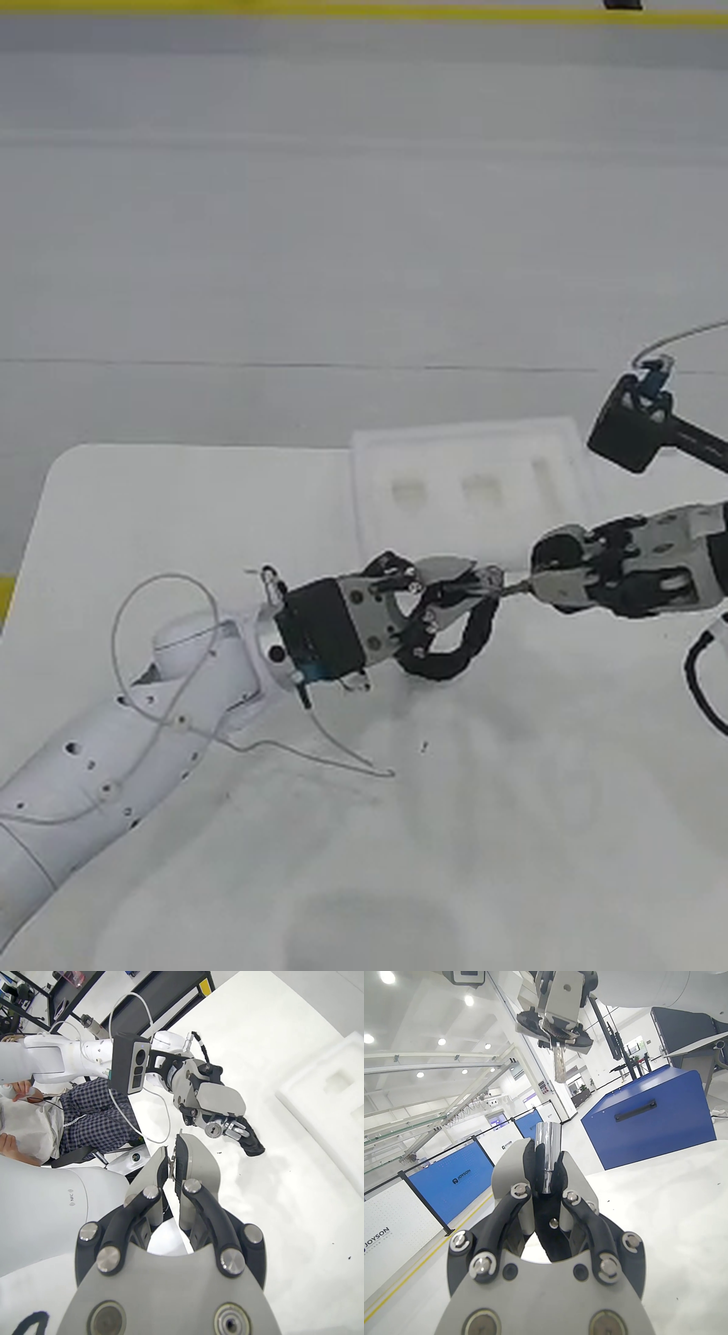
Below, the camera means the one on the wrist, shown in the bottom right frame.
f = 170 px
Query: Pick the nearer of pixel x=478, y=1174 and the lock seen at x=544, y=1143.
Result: the lock seen at x=544, y=1143
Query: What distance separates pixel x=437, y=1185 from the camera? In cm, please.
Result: 303 cm
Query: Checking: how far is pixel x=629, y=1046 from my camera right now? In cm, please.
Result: 567 cm
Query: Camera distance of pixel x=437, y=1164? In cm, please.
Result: 307 cm
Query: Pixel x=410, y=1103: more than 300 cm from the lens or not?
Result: yep
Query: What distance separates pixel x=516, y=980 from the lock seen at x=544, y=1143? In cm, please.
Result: 514 cm
